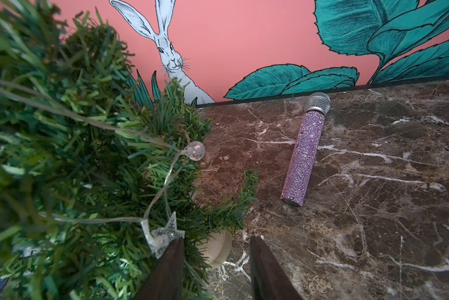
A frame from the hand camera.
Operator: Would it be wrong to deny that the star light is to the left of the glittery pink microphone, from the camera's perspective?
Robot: Yes.
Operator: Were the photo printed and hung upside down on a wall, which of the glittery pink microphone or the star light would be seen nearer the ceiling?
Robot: The star light.
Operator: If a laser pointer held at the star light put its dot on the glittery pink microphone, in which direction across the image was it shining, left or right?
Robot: Right.
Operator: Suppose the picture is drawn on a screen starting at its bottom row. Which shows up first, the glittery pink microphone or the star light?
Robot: The star light.
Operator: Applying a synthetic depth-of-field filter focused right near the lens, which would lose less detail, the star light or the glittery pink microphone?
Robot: The star light.
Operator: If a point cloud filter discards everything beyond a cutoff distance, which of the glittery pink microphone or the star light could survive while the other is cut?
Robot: The star light.
